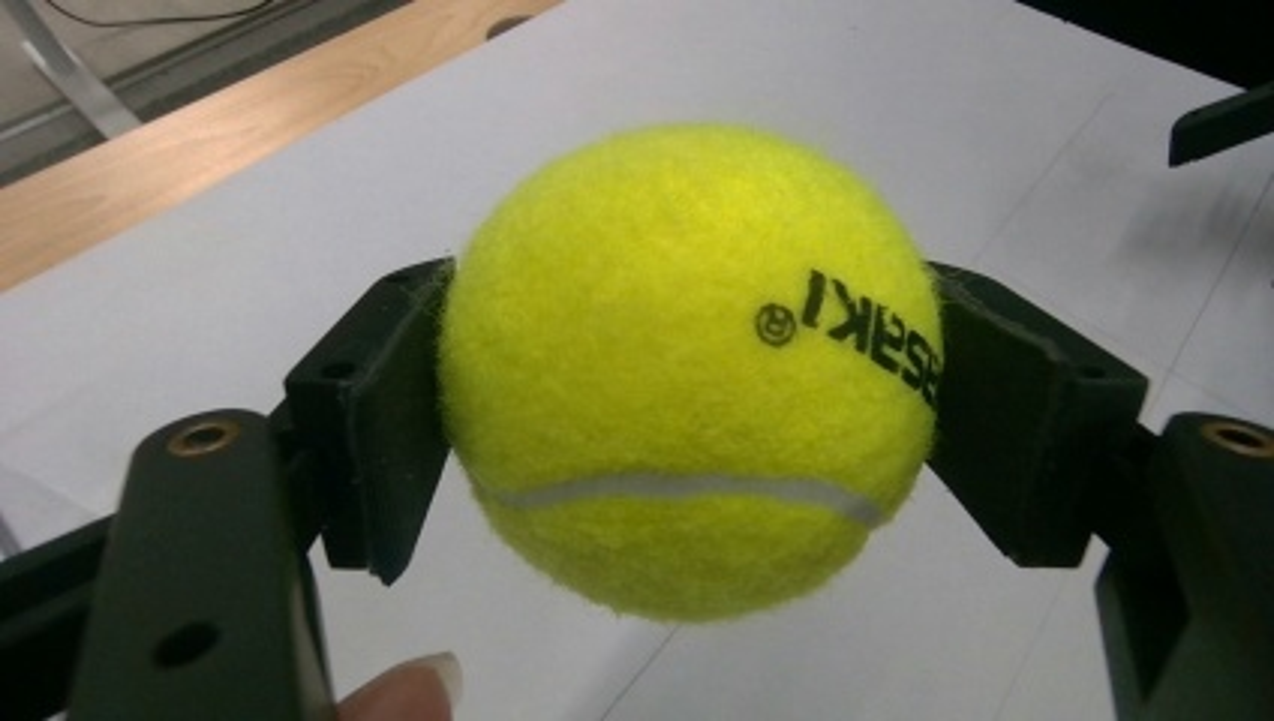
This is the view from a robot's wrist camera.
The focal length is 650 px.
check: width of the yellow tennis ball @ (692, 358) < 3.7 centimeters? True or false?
False
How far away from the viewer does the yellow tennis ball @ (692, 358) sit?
3 inches
